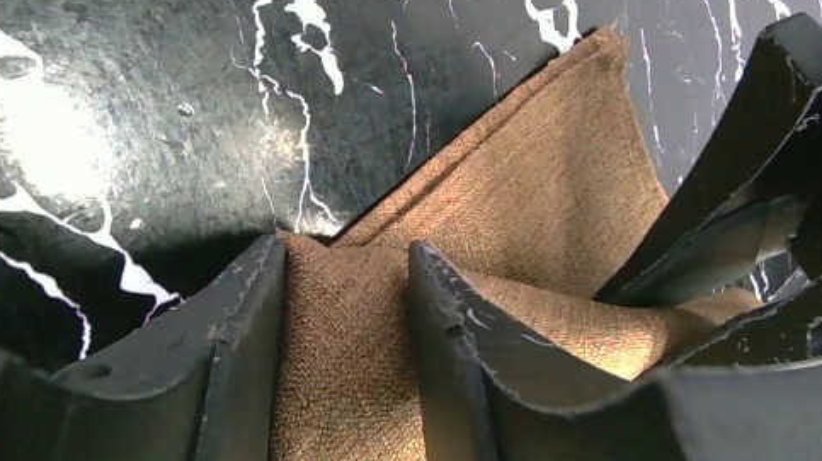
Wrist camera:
Prompt: Find the distance between the cloth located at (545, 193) and the camera.
Response: Around 0.211 m

Prompt: How far must I translate sideways so my jaws align with the cloth?
Response: Right: 0.060 m

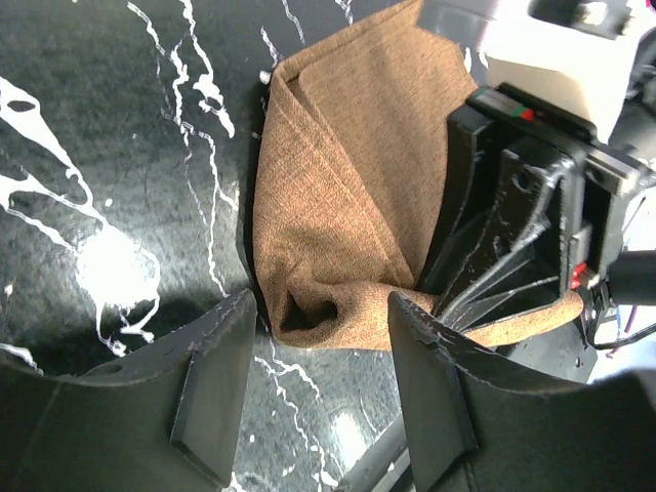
Prompt: Find the distance between the cloth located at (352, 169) and the camera.
Response: Around 0.178 m

Prompt: How far must I translate sideways so my jaws align with the cloth?
Response: Right: 0.012 m

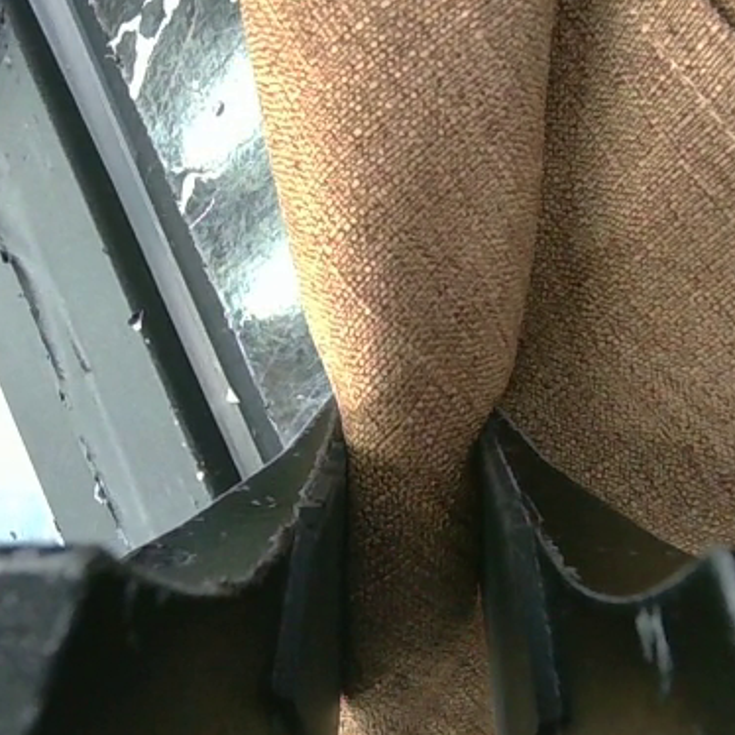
Prompt: Find the distance between the cloth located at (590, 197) and the camera.
Response: Around 0.122 m

Prompt: How far must I translate sideways so my jaws align with the cloth?
Response: Right: 0.028 m

